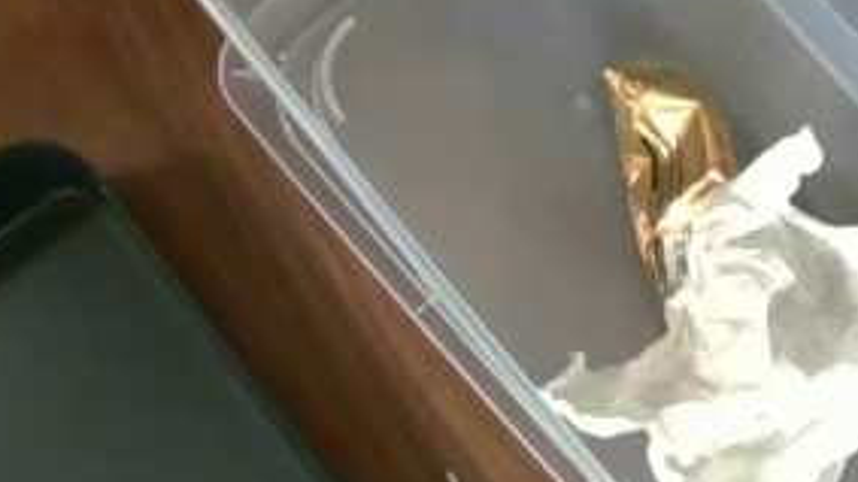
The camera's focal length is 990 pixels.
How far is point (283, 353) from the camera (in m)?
0.346
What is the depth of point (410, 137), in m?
0.358
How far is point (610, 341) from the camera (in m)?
0.353
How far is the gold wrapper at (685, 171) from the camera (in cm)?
34.5
